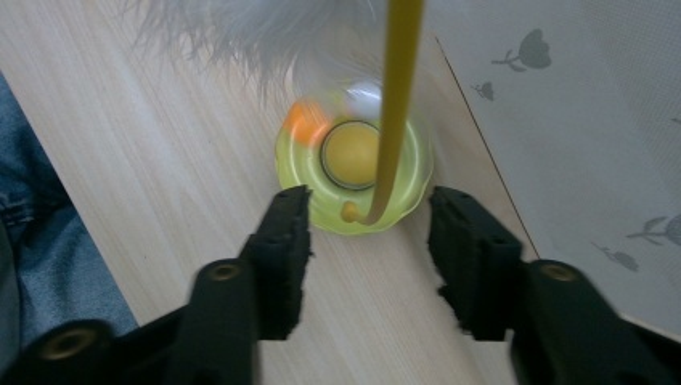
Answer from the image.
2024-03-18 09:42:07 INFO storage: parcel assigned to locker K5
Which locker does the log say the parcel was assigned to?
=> The parcel was assigned to locker K5.
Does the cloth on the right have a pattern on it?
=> Yes, it has grey flower shapes on it.
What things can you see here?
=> Gripper fingers, round greenish object, yellow stick, white fluff, blue denim, cloth
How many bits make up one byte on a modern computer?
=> Eight bits
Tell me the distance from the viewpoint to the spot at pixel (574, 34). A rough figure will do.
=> 14cm
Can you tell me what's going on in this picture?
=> A black two-fingered gripper is above a pale wood-grain surface, facing a round greenish object with a curved yellow stick in front of it and white fluff at the top.
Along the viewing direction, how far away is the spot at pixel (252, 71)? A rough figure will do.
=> 23cm
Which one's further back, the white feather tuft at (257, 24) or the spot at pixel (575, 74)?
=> the white feather tuft at (257, 24)
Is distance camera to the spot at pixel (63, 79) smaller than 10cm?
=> no
